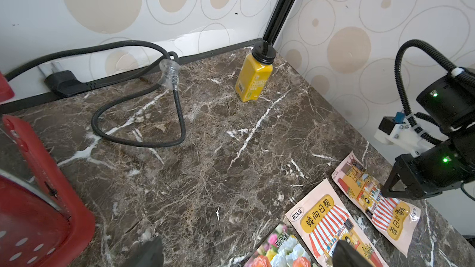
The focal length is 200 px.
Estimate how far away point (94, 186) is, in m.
0.251
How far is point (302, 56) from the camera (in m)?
0.604
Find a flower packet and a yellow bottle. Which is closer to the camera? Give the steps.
Flower packet: at (393, 215), depth ≈ 39.9 cm
Yellow bottle: at (258, 67), depth ≈ 35.2 cm
Depths: 35.2 < 39.9
Closer to the camera: yellow bottle
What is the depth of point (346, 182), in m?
0.399
